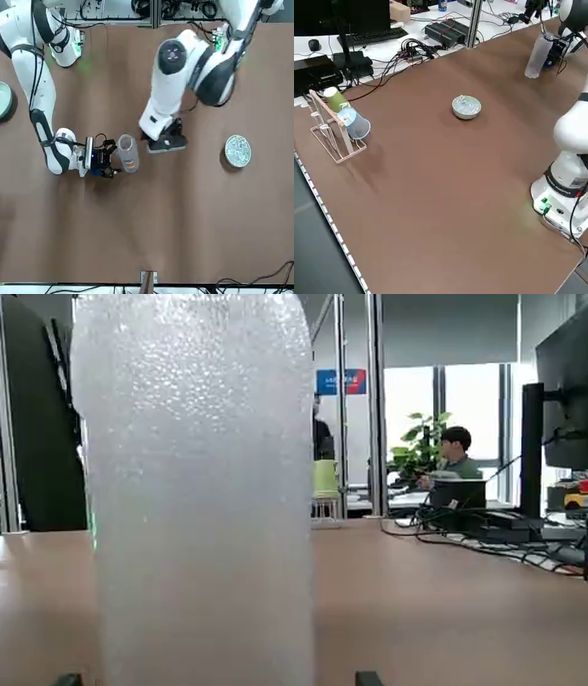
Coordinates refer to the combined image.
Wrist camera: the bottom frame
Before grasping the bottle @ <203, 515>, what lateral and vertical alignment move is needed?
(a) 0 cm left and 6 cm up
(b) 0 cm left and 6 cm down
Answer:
a
